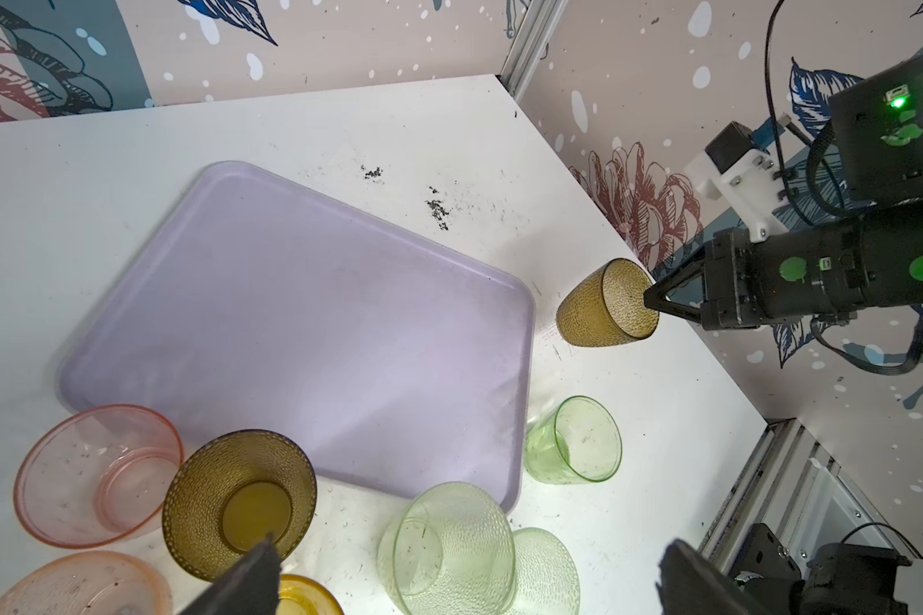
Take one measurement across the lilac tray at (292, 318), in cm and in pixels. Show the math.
True span ≈ 39.1 cm
Edge pixels: (126, 274), (526, 414)
Span in the image = √((526 - 126)² + (414 - 274)²) = 424 px
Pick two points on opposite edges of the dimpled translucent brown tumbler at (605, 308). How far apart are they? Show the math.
True span ≈ 6.6 cm
Edge pixels: (598, 269), (612, 345)
Span in the image = √((612 - 598)² + (345 - 269)²) = 77 px
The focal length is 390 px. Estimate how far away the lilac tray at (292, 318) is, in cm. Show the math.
Depth = focal length × true span / span in the image = 390 × 39.1 / 424 = 36.0 cm
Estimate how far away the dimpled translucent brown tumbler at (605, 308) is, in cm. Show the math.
Depth = focal length × true span / span in the image = 390 × 6.6 / 77 = 33.4 cm
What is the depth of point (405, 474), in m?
0.35
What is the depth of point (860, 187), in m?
0.21
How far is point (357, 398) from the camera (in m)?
0.37
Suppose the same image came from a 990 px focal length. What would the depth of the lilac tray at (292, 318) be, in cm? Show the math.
Depth = focal length × true span / span in the image = 990 × 39.1 / 424 = 91.3 cm
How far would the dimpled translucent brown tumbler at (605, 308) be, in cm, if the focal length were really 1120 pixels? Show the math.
Depth = focal length × true span / span in the image = 1120 × 6.6 / 77 = 96.0 cm
